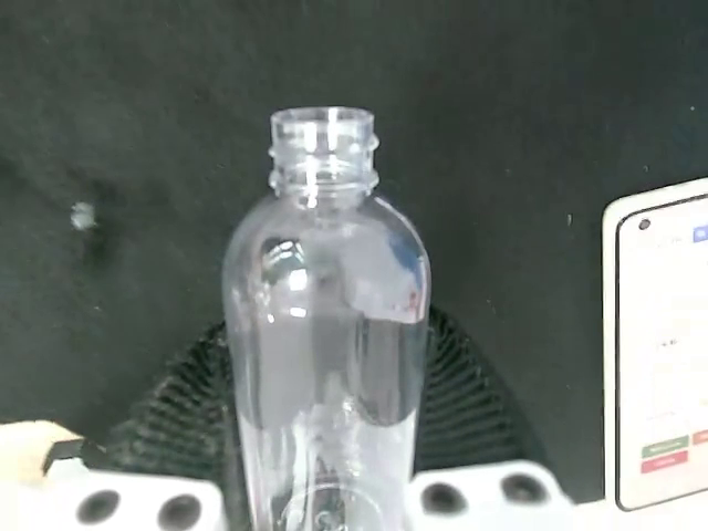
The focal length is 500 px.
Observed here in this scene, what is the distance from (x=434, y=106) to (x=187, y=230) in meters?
0.097

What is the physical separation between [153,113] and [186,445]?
11.5 cm

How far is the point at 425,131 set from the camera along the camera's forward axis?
0.177 m

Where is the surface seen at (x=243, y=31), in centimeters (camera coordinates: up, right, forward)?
(7.3, -3.3, 16.0)

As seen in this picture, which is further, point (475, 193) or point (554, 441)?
point (554, 441)

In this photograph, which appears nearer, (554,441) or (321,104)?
(321,104)

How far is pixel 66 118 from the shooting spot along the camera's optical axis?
161mm

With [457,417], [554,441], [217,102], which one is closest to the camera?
[457,417]

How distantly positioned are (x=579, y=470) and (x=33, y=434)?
0.777ft

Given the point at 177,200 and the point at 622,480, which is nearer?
the point at 177,200

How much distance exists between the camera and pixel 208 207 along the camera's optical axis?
0.576 feet

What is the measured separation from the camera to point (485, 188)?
0.186 meters

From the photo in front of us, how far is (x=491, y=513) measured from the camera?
0.074m

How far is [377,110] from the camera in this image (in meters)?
0.172

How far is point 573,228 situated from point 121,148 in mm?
167

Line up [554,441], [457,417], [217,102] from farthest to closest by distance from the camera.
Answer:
1. [554,441]
2. [217,102]
3. [457,417]

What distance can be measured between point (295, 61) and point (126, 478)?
0.132m

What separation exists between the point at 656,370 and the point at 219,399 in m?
0.199

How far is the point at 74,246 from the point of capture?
0.570 feet

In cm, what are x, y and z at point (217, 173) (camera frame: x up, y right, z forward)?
(3.0, -4.4, 17.2)

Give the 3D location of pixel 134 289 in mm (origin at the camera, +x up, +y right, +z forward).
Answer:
(-10, -76, 181)

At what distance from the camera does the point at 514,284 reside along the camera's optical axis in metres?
0.201

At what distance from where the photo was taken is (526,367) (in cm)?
21.5
